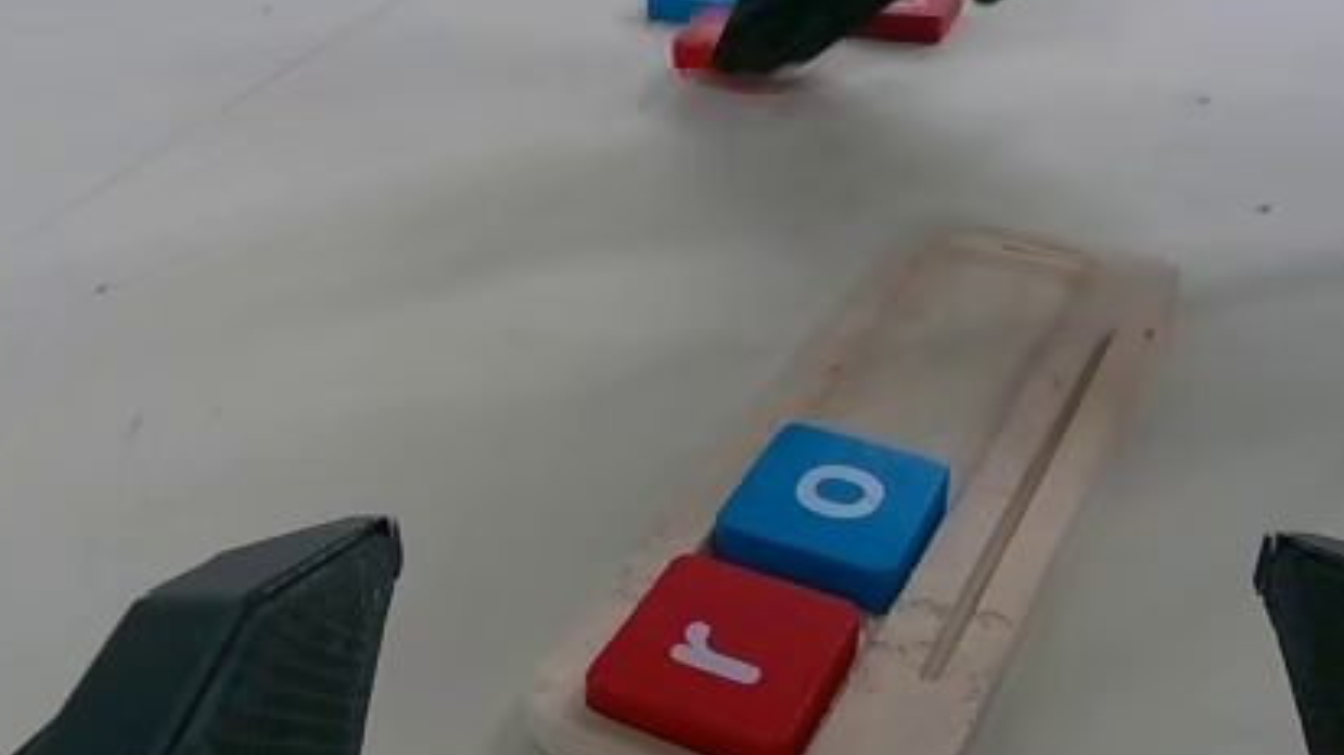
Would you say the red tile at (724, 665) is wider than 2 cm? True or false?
true
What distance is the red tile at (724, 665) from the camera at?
19.2 cm from the camera.
